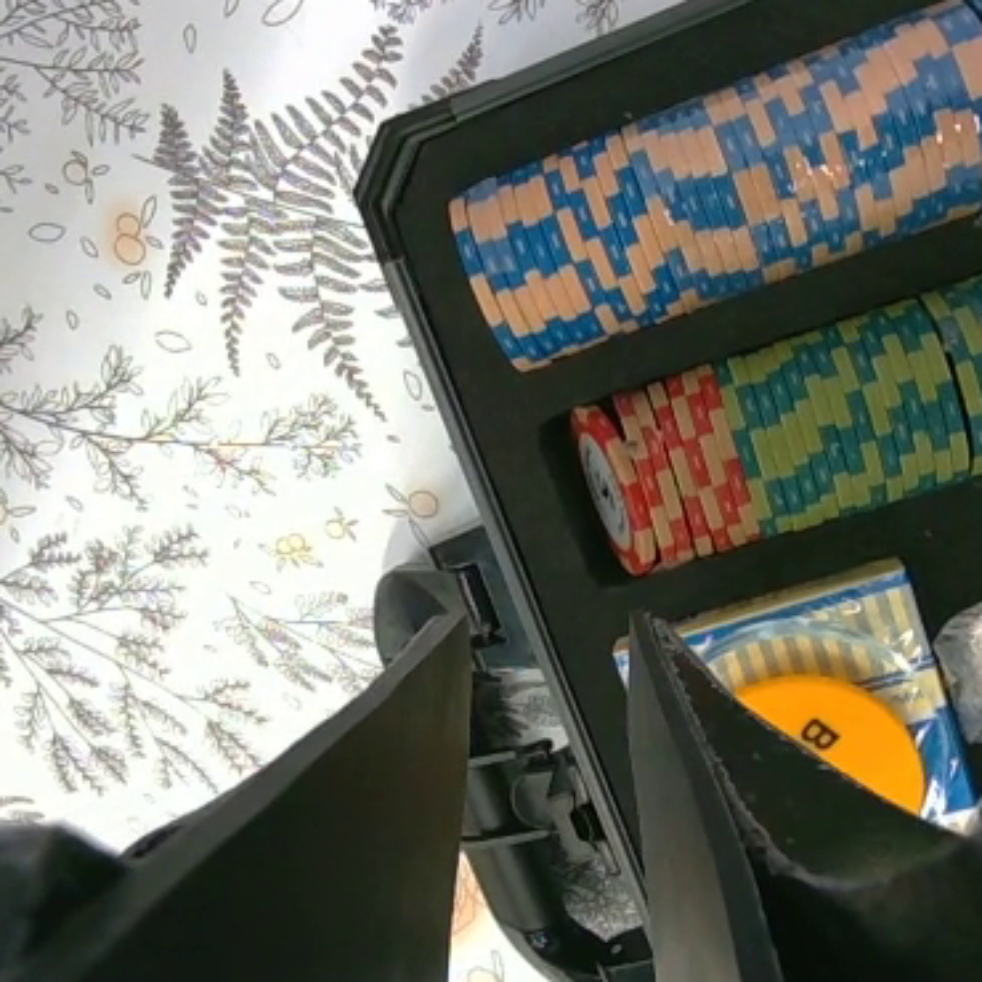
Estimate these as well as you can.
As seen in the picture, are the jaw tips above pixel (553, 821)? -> Yes.
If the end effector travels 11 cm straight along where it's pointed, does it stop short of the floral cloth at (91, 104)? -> Yes.
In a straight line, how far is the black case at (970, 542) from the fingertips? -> The fingertips are 11 cm from the black case at (970, 542).
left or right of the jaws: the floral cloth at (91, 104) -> Left.
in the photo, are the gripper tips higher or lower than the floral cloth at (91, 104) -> In the photo, the gripper tips appear lower than the floral cloth at (91, 104).
